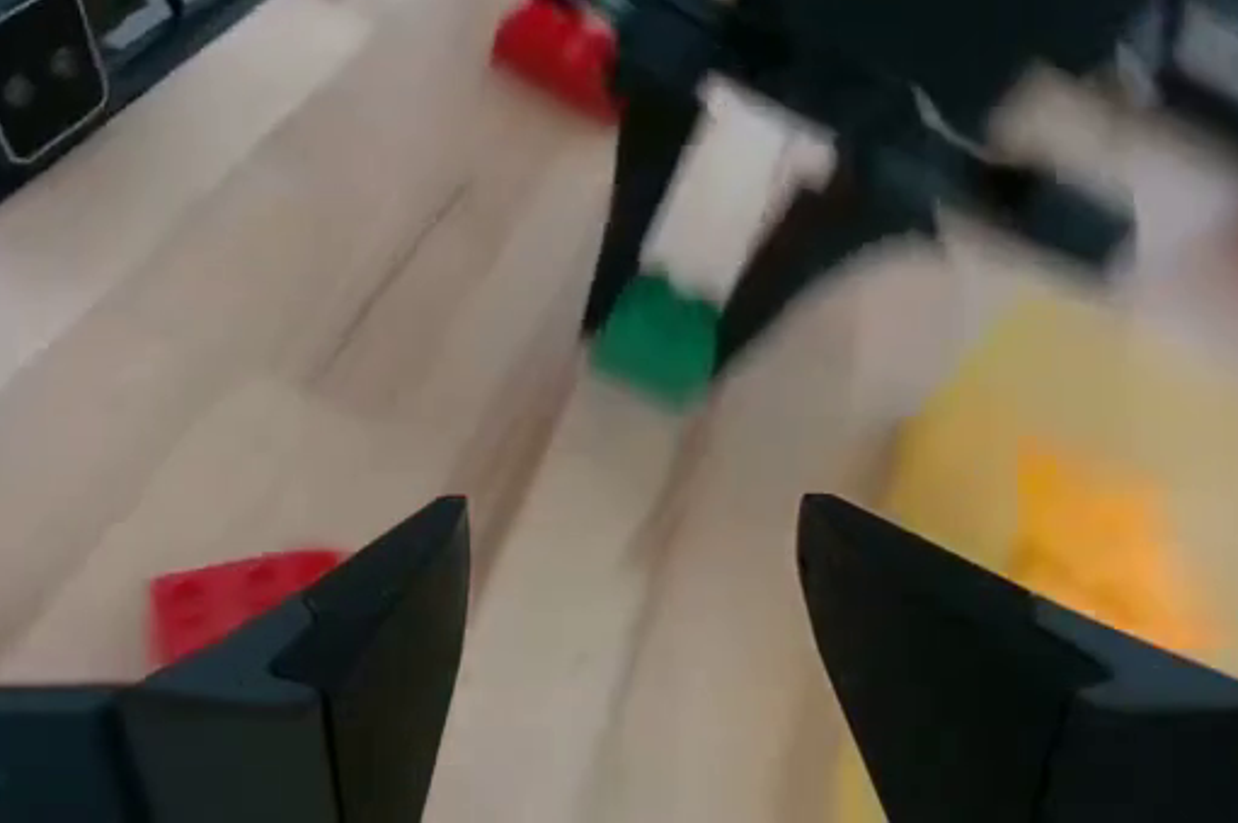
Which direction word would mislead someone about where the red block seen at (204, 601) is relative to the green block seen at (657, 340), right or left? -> right
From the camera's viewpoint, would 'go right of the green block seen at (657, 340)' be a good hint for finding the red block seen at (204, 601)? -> no
